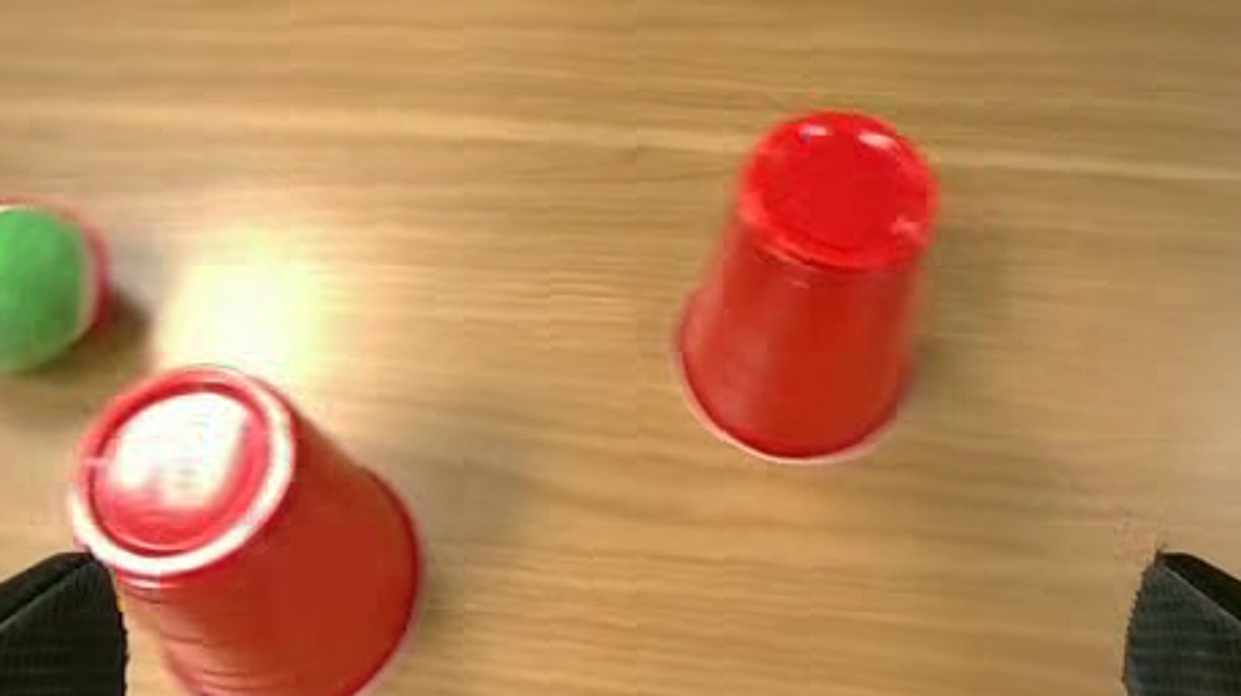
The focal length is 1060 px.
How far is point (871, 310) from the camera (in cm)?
33.8
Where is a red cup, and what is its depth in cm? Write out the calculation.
Pixel: (261, 548)
Opposite edges: (161, 638), (326, 442)
Apparent span = sqrt((326 - 161)^2 + (638 - 442)^2) = 256 px
Real span: about 6.9 cm
Distance = focal length * real span / apparent span = 1060 * 6.9 / 256 = 28.6 cm
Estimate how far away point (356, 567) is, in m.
0.324
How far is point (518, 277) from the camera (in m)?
0.449
